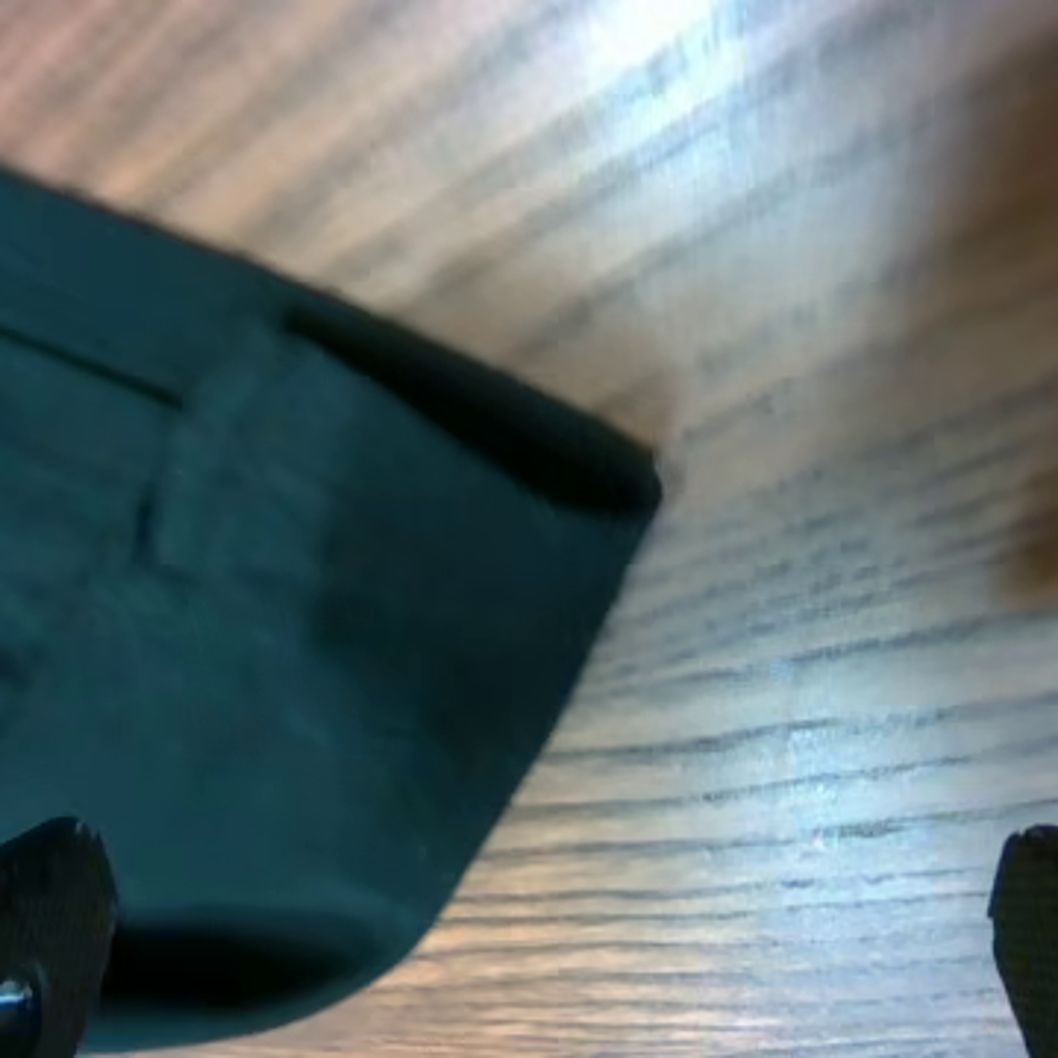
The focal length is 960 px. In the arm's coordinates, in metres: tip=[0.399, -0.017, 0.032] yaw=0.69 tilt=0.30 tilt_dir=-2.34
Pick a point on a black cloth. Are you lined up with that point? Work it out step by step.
Black cloth: pixel (110, 545)
Spot straight below the gripper: (638, 652)
Offset right in the picture ≈ -0.086 m
Offset up in the picture ≈ 0.003 m
Picture right, in the arm's axes = (cos(yaw), sin(yaw)) = (cos(0.69), sin(0.69)) = (0.771, 0.637)
Picture up, in the arm's axes = (-sin(yaw), cos(yaw)) = (-0.637, 0.771)
Move = offset right × picture right + offset up × picture up = -0.086 × (0.771, 0.637) + 0.003 × (-0.637, 0.771) = (-0.068, -0.052) m
New position = tip + move = (0.399, -0.017) + (-0.068, -0.052) = (0.331, -0.069) m
Length of the move = √((-0.068)² + (-0.052)²) = 0.086 m
Lined up (within 0.02 m)? 0.086 ≥ 0.02, so no
